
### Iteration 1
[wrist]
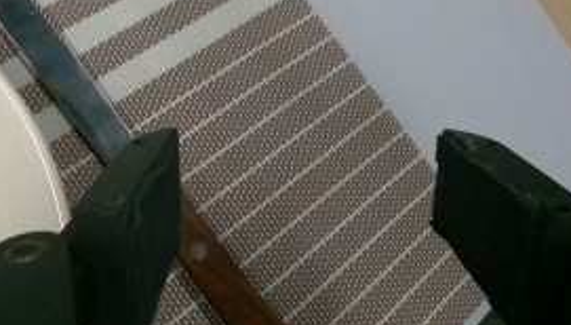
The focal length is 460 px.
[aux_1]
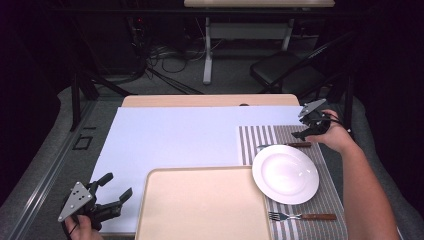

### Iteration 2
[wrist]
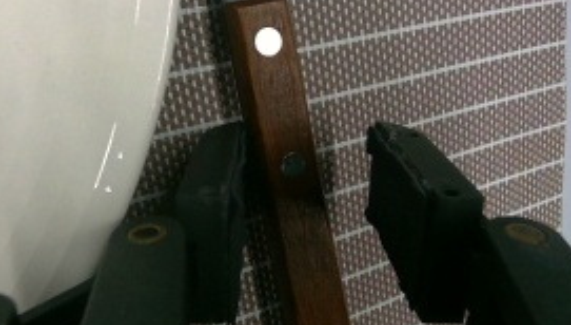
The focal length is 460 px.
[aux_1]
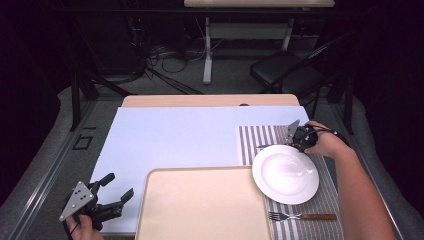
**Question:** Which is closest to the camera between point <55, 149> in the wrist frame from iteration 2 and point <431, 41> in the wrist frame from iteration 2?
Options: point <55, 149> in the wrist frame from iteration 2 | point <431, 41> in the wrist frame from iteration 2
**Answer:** point <55, 149> in the wrist frame from iteration 2

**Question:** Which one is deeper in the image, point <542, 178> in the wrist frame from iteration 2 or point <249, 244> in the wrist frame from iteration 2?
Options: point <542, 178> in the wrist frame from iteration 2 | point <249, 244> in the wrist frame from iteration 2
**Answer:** point <542, 178> in the wrist frame from iteration 2

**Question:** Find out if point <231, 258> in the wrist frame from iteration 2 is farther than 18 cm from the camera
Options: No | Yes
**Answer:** No

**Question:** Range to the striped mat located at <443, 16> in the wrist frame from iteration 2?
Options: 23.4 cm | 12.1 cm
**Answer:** 12.1 cm

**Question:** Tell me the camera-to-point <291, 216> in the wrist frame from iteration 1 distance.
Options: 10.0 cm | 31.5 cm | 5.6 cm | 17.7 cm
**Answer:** 17.7 cm

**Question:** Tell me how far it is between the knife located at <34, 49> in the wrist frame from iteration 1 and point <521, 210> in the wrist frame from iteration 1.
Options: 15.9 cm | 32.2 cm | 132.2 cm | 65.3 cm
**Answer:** 15.9 cm

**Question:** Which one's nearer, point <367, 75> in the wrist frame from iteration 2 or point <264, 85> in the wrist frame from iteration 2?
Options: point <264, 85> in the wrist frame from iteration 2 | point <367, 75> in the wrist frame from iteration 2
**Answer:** point <264, 85> in the wrist frame from iteration 2

